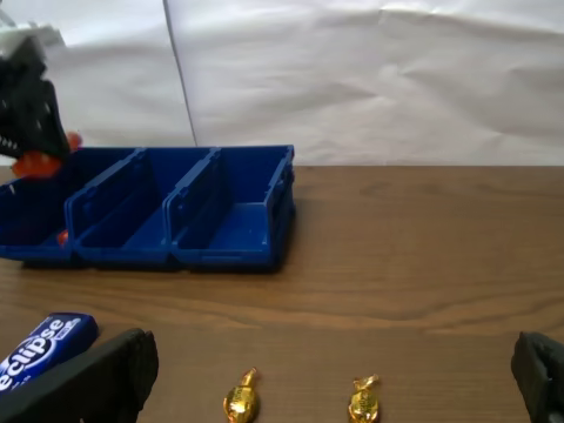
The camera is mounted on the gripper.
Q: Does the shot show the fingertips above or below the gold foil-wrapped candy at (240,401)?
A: above
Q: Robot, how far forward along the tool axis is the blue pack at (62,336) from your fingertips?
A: 137 millimetres
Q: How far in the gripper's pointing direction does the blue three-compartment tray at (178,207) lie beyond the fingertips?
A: 256 millimetres
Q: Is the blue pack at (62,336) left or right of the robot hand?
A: left
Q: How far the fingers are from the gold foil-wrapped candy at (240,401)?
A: 199 millimetres
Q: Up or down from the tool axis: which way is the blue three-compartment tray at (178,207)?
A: down
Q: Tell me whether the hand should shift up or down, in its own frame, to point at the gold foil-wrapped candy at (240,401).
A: down
